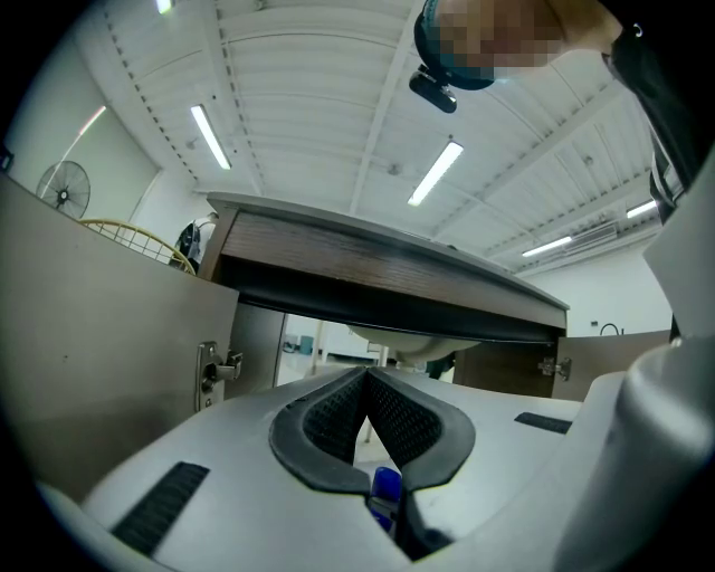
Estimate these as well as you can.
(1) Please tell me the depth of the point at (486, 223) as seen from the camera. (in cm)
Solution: 262.6 centimetres
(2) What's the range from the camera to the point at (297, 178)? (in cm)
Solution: 265.1 centimetres
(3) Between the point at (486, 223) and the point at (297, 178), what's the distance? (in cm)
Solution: 358.6 centimetres
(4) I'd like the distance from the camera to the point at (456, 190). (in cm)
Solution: 220.2 centimetres
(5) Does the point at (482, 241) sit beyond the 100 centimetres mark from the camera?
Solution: yes
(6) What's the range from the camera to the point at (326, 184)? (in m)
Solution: 2.727 metres
